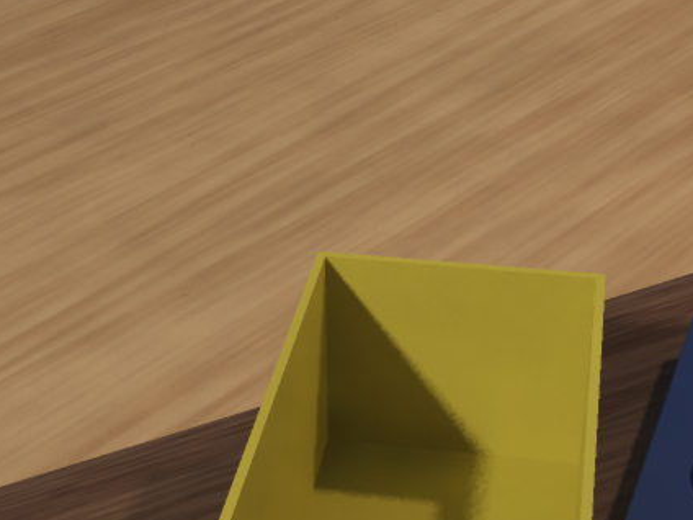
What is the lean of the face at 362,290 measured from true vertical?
Approximately 0 degrees.
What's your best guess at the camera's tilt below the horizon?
Approximately 31 degrees.
